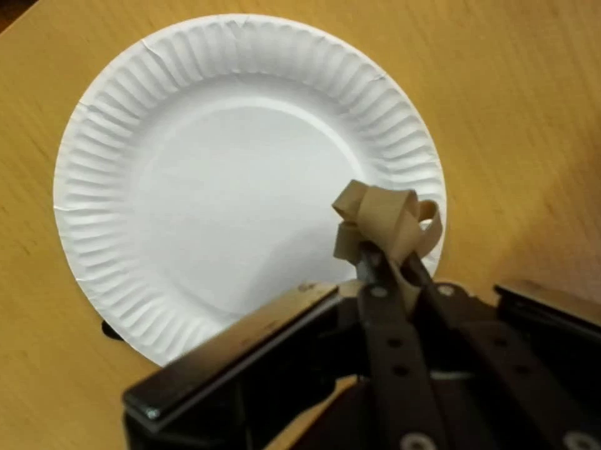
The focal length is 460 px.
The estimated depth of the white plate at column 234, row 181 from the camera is 26.9 centimeters.
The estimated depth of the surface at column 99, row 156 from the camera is 26.2 centimeters.
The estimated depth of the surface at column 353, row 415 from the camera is 8.3 centimeters.
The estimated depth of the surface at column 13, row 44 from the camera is 25.2 centimeters.
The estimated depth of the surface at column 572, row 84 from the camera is 24.3 centimeters.
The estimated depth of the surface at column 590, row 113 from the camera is 24.7 centimeters.
